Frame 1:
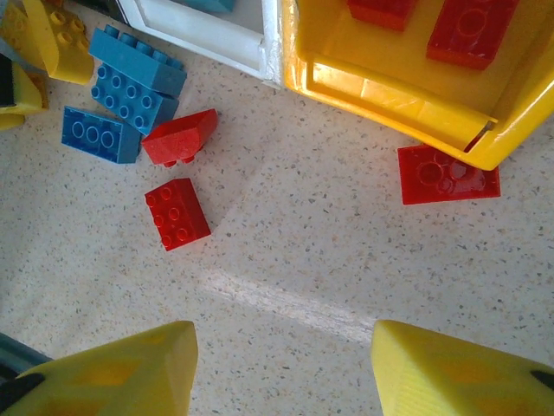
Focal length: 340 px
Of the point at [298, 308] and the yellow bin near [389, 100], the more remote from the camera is the point at [298, 308].
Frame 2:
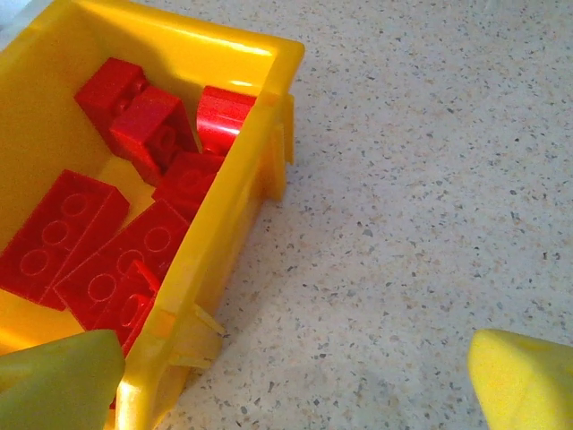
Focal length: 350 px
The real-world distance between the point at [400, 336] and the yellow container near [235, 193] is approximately 11.1 centimeters.
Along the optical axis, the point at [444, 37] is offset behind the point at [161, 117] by 9.4 centimeters.
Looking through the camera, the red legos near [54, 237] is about 16.6 centimeters away.
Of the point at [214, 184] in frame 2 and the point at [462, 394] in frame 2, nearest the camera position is the point at [214, 184] in frame 2.
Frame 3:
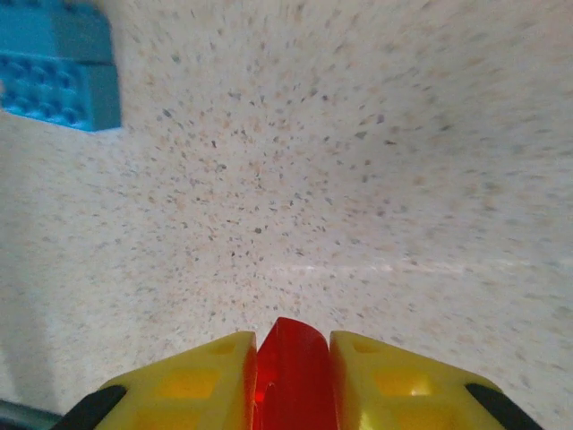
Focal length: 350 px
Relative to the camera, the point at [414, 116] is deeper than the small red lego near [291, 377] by 4.4 centimeters.
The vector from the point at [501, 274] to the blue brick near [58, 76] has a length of 21.6 centimeters.
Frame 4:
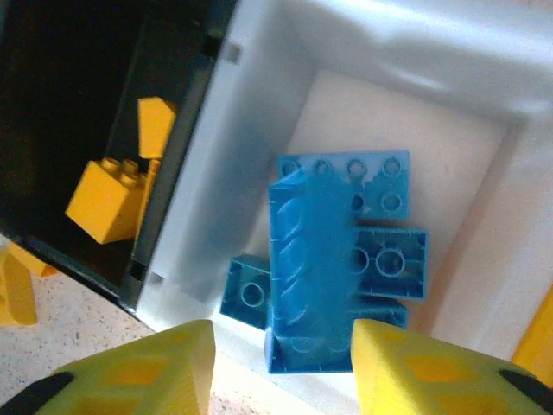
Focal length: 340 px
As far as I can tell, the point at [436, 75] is 13.6 centimeters from the camera.
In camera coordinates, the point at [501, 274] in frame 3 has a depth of 14.3 centimeters.
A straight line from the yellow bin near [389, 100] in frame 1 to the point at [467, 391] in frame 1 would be 14.4 centimeters long.
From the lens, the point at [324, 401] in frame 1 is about 25.1 centimeters away.
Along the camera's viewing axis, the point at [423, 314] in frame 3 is 16.3 centimeters out.
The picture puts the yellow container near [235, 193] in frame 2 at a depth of 11.8 centimeters.
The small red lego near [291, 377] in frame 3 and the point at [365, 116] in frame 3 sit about 10.1 centimeters from each other.
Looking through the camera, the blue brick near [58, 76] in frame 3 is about 16.2 centimeters away.
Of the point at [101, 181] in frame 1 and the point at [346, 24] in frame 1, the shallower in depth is the point at [346, 24] in frame 1.
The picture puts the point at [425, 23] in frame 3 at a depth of 12.2 centimeters.
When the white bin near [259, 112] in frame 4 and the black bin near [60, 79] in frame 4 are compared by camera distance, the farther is the black bin.
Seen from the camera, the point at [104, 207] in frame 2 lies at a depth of 17.1 centimeters.
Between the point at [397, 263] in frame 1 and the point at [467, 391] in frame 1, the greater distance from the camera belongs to the point at [397, 263] in frame 1.
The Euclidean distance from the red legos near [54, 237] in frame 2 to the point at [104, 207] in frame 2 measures 2.7 centimeters.
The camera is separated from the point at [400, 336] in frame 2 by 17.0 centimeters.
